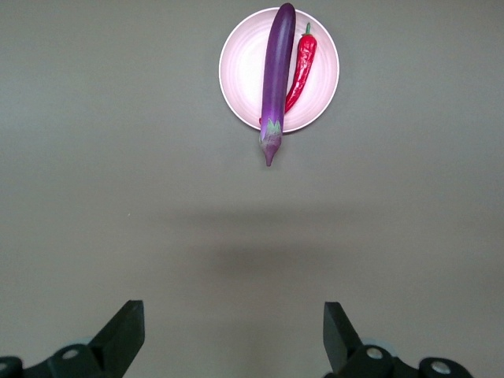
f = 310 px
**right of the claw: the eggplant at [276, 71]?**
Yes

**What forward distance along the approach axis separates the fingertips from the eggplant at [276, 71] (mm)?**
About 319 millimeters

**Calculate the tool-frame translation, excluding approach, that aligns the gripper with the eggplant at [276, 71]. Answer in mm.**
Right by 42 millimeters and up by 219 millimeters

